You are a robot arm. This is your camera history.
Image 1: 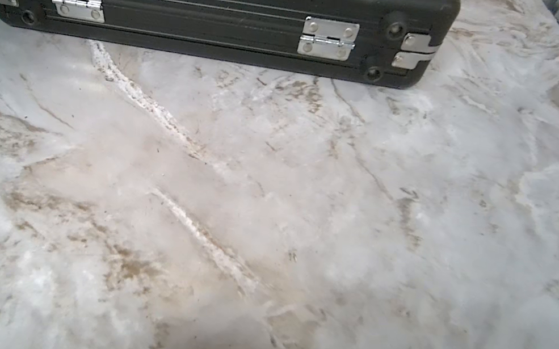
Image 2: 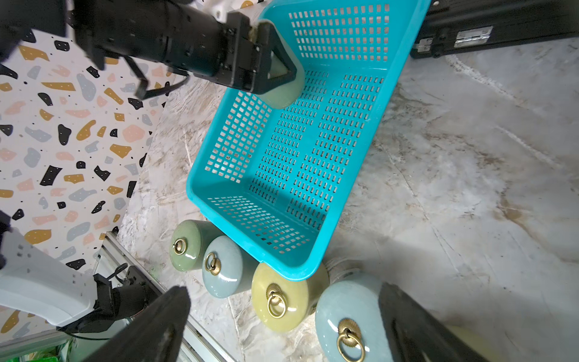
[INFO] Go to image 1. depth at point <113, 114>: 0.215 m
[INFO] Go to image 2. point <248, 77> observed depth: 0.226 m
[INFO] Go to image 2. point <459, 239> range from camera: 0.241 m
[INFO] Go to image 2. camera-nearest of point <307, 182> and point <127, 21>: point <127, 21>
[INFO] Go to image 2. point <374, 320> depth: 0.187 m
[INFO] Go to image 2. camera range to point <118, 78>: 0.620 m
